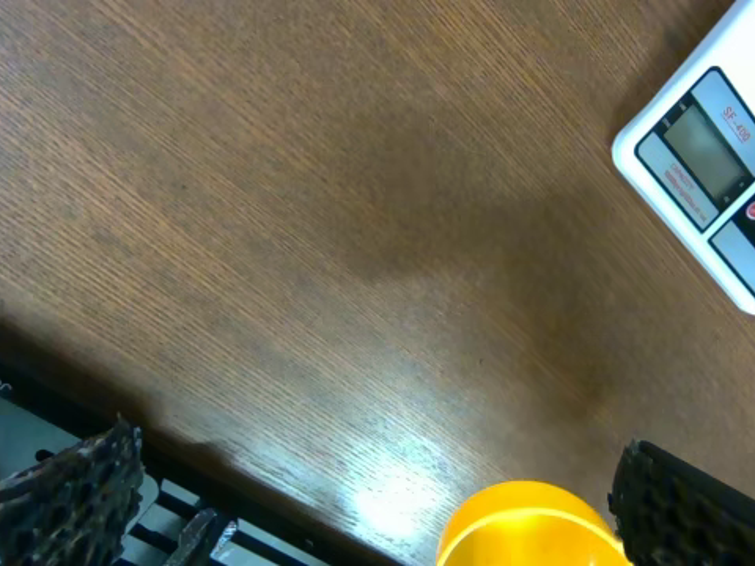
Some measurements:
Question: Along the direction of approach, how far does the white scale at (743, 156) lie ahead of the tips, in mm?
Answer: 197 mm

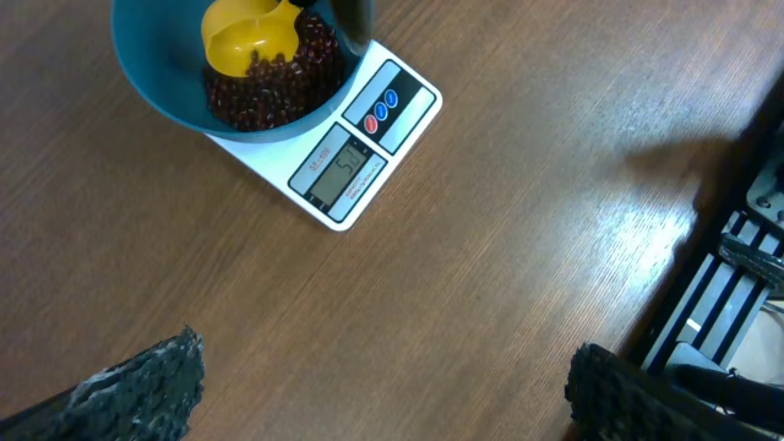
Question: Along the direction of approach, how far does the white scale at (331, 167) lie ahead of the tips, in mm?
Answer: 245 mm

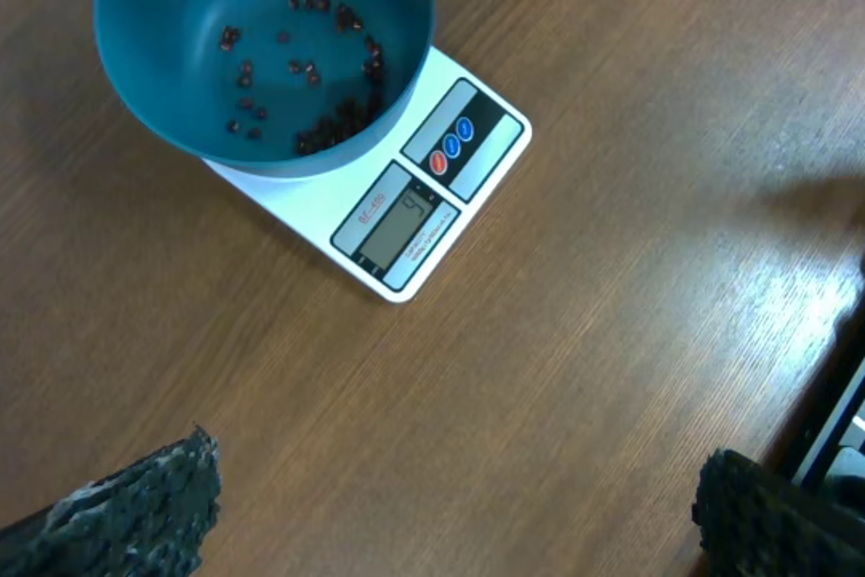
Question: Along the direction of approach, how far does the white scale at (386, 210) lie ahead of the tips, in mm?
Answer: 247 mm

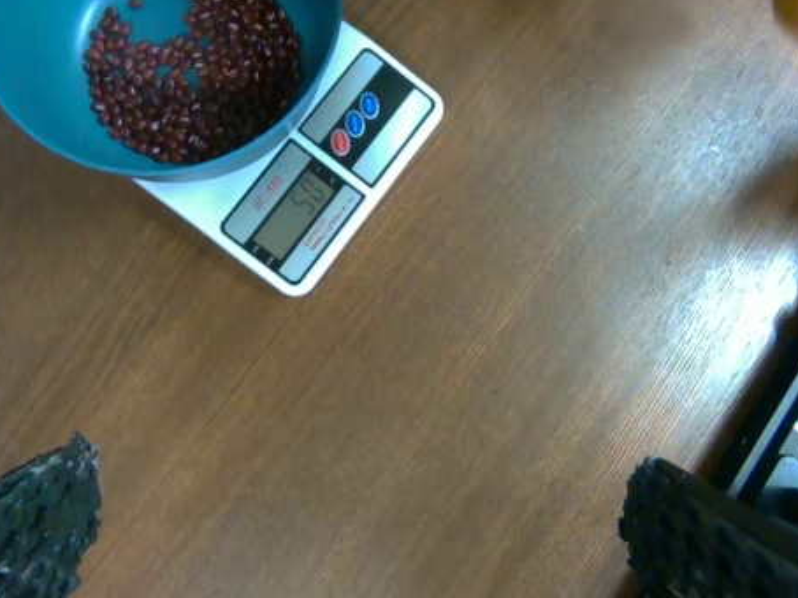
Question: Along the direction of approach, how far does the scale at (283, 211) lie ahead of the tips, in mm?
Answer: 242 mm

